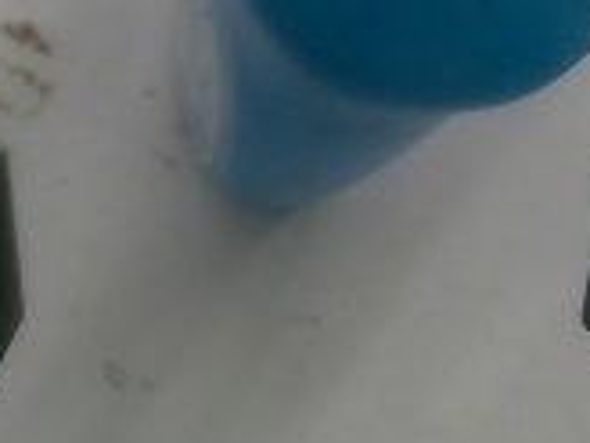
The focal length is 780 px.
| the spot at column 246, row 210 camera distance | 0.235 m |
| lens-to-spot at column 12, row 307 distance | 0.109 m |
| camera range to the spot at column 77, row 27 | 0.228 m |
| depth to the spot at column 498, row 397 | 0.247 m |
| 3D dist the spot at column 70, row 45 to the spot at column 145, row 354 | 0.095 m |
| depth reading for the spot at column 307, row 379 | 0.237 m |
